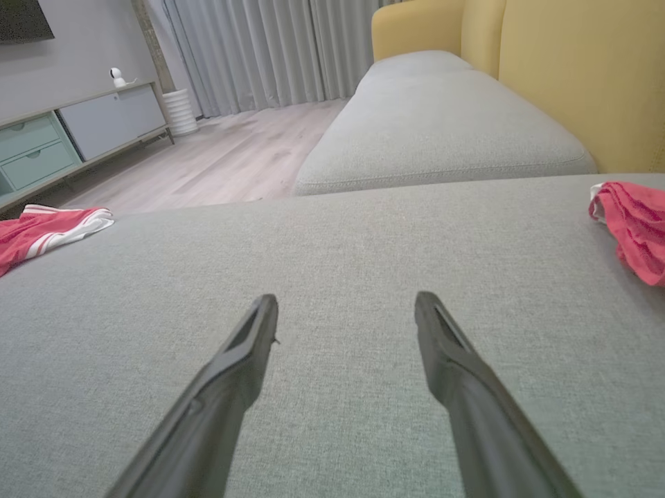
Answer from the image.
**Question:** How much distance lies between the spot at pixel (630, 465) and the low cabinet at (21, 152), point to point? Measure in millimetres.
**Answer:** 2542 millimetres

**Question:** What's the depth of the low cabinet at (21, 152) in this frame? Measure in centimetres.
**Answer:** 184 centimetres

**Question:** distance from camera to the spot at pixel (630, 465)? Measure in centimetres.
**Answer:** 14 centimetres

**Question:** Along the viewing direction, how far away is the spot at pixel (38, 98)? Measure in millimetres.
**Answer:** 2249 millimetres

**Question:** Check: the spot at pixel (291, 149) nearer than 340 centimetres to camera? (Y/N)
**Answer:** Y

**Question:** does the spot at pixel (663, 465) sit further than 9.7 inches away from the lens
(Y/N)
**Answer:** N

